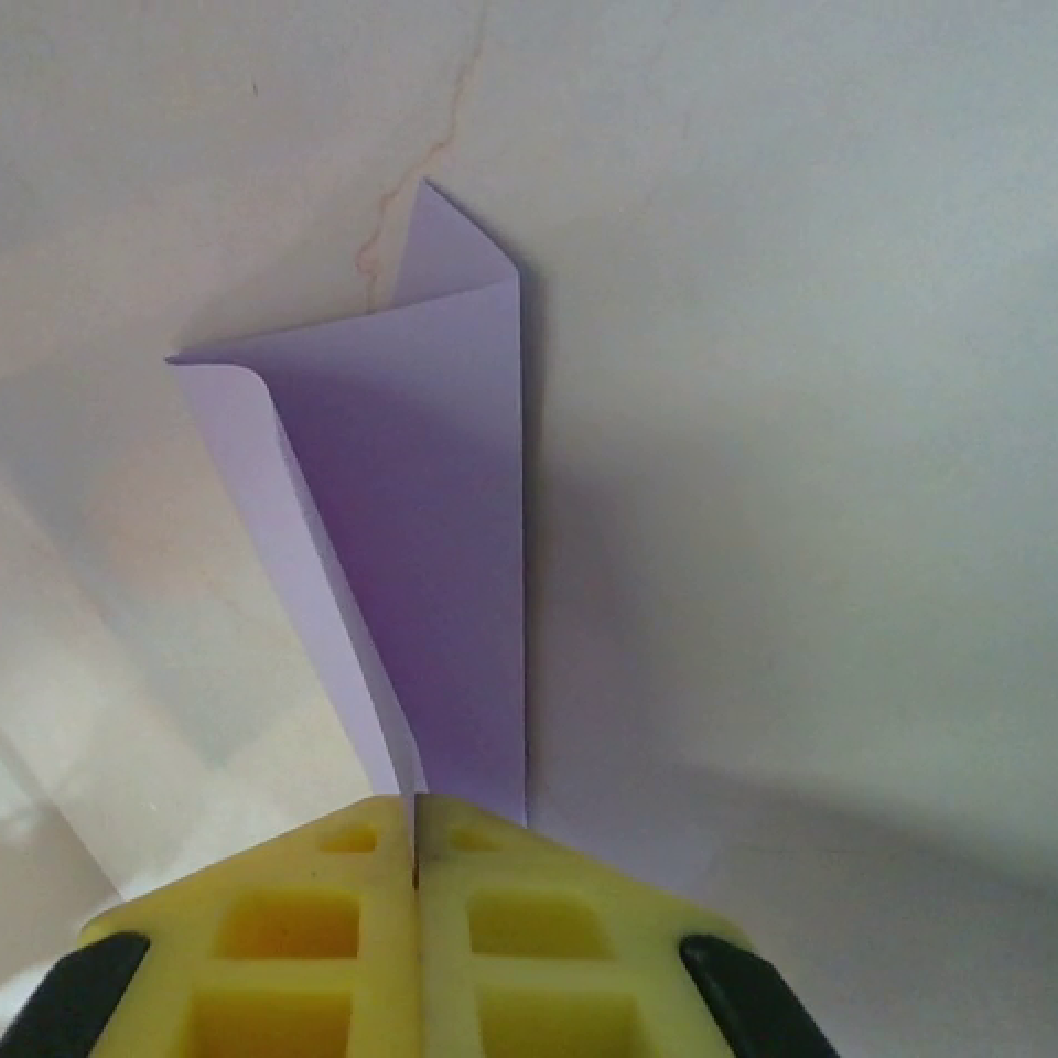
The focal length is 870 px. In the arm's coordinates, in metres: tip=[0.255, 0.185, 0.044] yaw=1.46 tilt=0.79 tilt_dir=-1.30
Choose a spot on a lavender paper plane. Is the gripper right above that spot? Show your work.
Lavender paper plane: pixel (375, 494)
Going straight down, the gripper lands at: (596, 660)
Gap right in the image ≈ -0.037 m
Gap up in the image ≈ 0.009 m
Image right, in the arm's axes = (cos(yaw), sin(yaw)) = (cos(1.46), sin(1.46)) = (0.111, 0.994)
Image up, in the arm's axes = (-sin(yaw), cos(yaw)) = (-0.994, 0.111)
Move = gap right * image right + gap up * image up = -0.037 * (0.111, 0.994) + 0.009 * (-0.994, 0.111) = (-0.013, -0.036) m
Target = tip + move = (0.255, 0.185) + (-0.013, -0.036) = (0.242, 0.149) m
Distance to move = sqrt((-0.013)^2 + (-0.036)^2) = 0.038 m
Lined up (within 0.02 m)? 0.038 >= 0.02, so no
